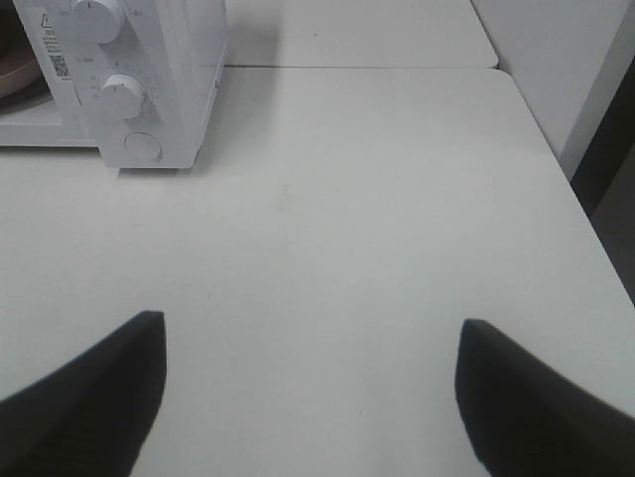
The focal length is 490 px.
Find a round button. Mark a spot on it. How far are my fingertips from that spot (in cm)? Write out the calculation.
Where the fingertips would meet: pixel (318, 348), depth ≈ 12.0 cm
Round button: pixel (100, 19), depth ≈ 39.5 cm
Forward = object depth - fingertip depth = 39.5 - 12.0 = 27.5 cm
Right of the fingertips ≈ -17.2 cm
Down from the fingertips ≈ -18.9 cm
Distance = sqrt(forward^2 + right^2 + down^2) = sqrt(27.5^2 + (-17.2)^2 + (-18.9)^2) = 37.5 cm
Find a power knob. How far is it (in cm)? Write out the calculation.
Position in the image: (124, 98)
Edge pixels: (109, 112), (137, 81)
Apparent size = sqrt((137 - 109)^2 + (112 - 81)^2) = 42 px
True size ≈ 4.0 cm
Distance from the camera = focal length * true size / apparent size = 490 * 4.0 / 42 = 46.7 cm
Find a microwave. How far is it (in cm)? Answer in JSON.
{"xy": [117, 77], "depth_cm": 44.5}
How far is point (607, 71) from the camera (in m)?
0.500
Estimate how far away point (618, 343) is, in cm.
39.8
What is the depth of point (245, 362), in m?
0.387
